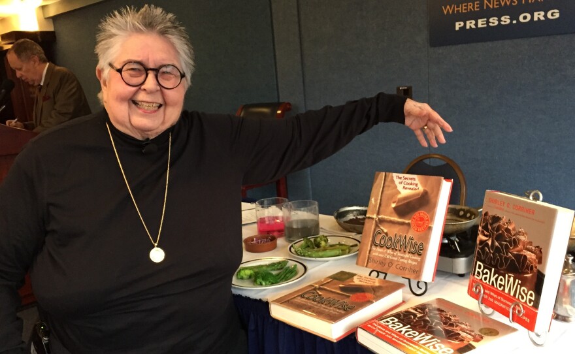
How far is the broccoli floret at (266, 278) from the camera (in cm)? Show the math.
Opposite edges: (253, 279), (277, 279)
Real size ~ 7.1 cm
Size in pixels = 277 - 253 = 24 px
Focal length ~ 480 px
Depth = focal length * real size / size in pixels = 480 * 7.1 / 24 = 142.0 cm
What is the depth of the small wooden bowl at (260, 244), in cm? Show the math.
Opposite edges: (243, 244), (277, 242)
Real size ~ 12.2 cm
Size in pixels = sqrt((277 - 243)**2 + (244 - 242)**2) = 34 px
Depth = focal length * real size / size in pixels = 480 * 12.2 / 34 = 172.2 cm
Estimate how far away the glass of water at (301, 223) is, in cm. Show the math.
Opposite edges: (299, 200), (299, 239)
Real size ~ 14.9 cm
Size in pixels = 239 - 200 = 39 px
Depth = focal length * real size / size in pixels = 480 * 14.9 / 39 = 183.4 cm
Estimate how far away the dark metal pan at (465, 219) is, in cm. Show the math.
Opposite edges: (445, 219), (479, 219)
Real size ~ 10.4 cm
Size in pixels = 479 - 445 = 34 px
Depth = focal length * real size / size in pixels = 480 * 10.4 / 34 = 146.8 cm
